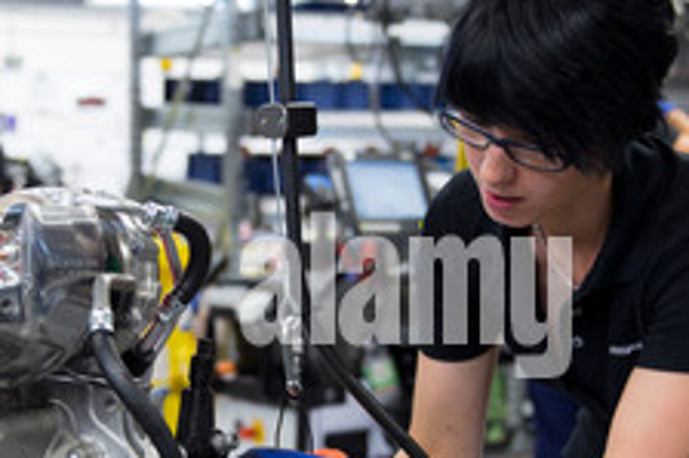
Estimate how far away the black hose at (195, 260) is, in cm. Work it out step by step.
Edge pixels: (184, 214), (187, 306)
Real size ~ 9.0 cm
Size in pixels = sqrt((187 - 184)**2 + (306 - 214)**2) = 92 px
Focal length ~ 1540 px
Depth = focal length * real size / size in pixels = 1540 * 9.0 / 92 = 150.7 cm
